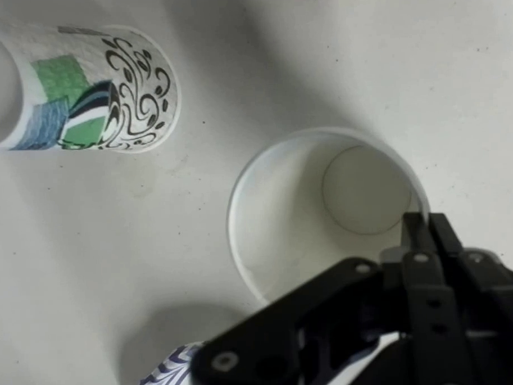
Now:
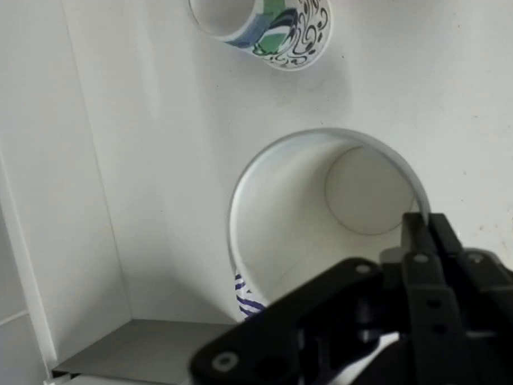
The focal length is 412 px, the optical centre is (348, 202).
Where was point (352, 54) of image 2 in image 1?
[215, 117]
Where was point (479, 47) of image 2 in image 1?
[367, 81]
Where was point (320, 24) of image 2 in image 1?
[159, 89]
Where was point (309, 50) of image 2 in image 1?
[154, 124]
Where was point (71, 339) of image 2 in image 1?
out of view
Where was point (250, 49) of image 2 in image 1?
[56, 147]
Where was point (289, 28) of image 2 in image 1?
[107, 109]
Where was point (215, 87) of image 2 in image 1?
[45, 190]
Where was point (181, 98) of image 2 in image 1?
[3, 212]
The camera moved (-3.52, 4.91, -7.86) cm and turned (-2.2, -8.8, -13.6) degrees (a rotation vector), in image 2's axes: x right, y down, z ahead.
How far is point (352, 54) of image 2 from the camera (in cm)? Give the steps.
Match in image 1: (215, 117)
Lens distortion: small
Corrected for the turn = (215, 117) rotated by (2.2, 8.8, 13.6) degrees = (305, 83)
Parallax in x = 305 - 352 = -47 px
Pixels from centre = 305 - 348 = -43 px
Depth = (focal length × move right - pixels from centre × move ahead) / parallax = (412 × (-3.52) - (-43) × (-7.86)) / (-47) = (-1450.24 - 337.98) / (-47) = -1788.22 / (-47) = 38.0 cm
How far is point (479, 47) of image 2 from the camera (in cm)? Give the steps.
Match in image 1: (367, 81)
Lens distortion: small
Corrected for the turn = (367, 81) rotated by (2.2, 8.8, 13.6) degrees = (463, 76)
Parallax in y = 76 - 47 = 29 px
Pixels from centre = 76 - 202 = -126 px
Depth = (focal length × move down - pixels from centre × move ahead) / parallax = (412 × 4.91 - (-126) × (-7.86)) / 29 = (2022.92 - 990.36) / 29 = 1032.56 / 29 = 35.6 cm
